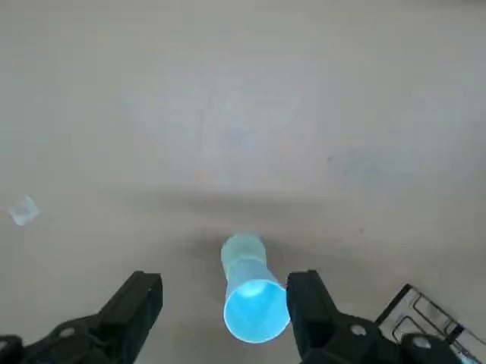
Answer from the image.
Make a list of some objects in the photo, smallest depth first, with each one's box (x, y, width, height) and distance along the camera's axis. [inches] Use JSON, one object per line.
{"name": "light blue plastic cup", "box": [221, 235, 68, 109], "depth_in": 14.5}
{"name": "clear plastic piece", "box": [8, 196, 31, 30], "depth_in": 17.9}

